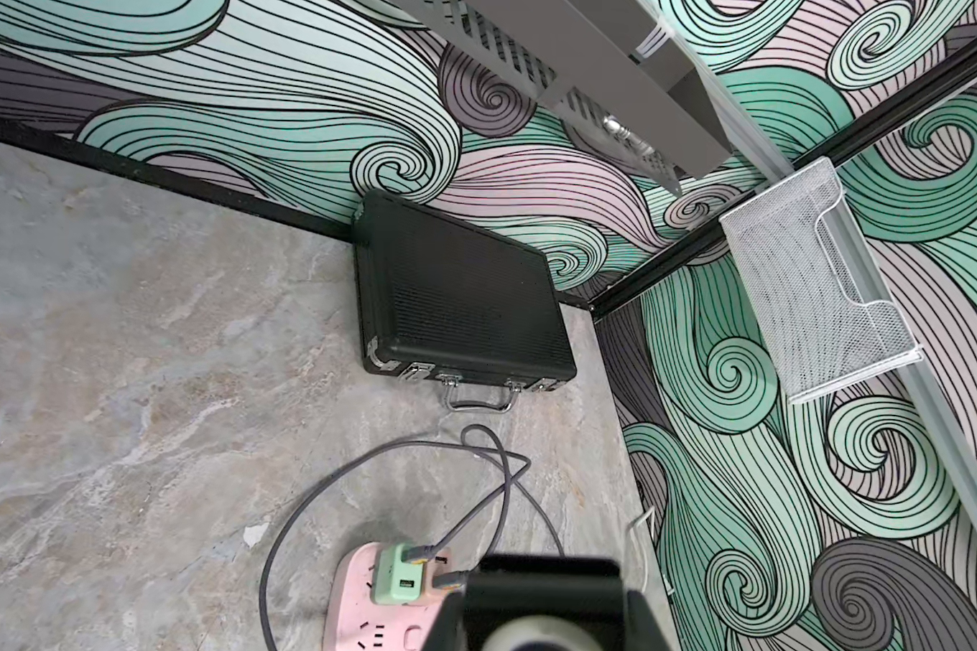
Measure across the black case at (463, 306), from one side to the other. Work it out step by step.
Actual size ~ 21.1 cm
Edges: (458, 380), (470, 224)
Size in pixels = sqrt((470 - 458)**2 + (380 - 224)**2) = 156 px
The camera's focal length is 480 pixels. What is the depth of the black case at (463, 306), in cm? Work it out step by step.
Distance = focal length * actual size / size in pixels = 480 * 21.1 / 156 = 64.9 cm
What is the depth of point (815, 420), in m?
0.688
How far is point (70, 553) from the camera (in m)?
0.328
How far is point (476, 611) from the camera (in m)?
0.082
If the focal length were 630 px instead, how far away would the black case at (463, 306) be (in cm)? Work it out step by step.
Distance = focal length * actual size / size in pixels = 630 * 21.1 / 156 = 85.2 cm
